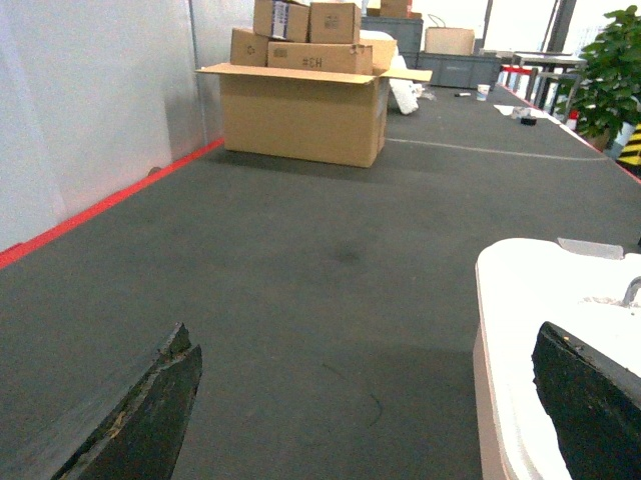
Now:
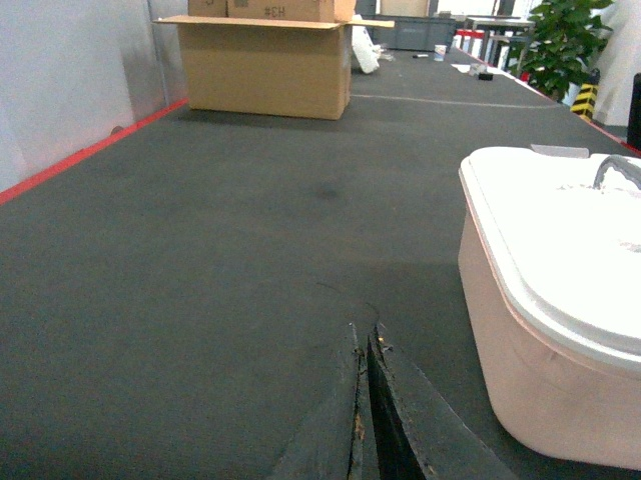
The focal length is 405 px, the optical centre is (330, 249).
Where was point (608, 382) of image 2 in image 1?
out of view
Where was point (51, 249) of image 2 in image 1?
[70, 304]
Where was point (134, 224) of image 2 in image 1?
[152, 280]
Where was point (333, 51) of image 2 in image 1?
[367, 102]
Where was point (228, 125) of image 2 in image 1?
[260, 170]
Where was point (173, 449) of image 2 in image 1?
out of view
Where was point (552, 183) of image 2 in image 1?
[575, 295]
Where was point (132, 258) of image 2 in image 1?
[143, 320]
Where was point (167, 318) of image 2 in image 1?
hidden
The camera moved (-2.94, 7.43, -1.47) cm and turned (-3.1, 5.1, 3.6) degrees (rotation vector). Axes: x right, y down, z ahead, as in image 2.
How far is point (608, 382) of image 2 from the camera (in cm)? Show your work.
Same point in image 1: out of view, so can't triangulate
Estimated depth ≈ 24.4 cm
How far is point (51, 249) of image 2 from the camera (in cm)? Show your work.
Same point in image 1: (70, 304)
Lens distortion: small
With the camera's turn undone = (70, 304) rotated by (3.1, -5.1, -3.6) degrees = (22, 303)
Shift in y = 303 - 249 = 54 px
Pixels from centre = 303 - 249 = 54 px
Depth = (focal length * move down - pixels from centre * move ahead) / shift = (405 * 7.43 - 54 * (-1.47)) / 54 = (3009.15 - (-79.38)) / 54 = 3088.53 / 54 = 57.2 cm
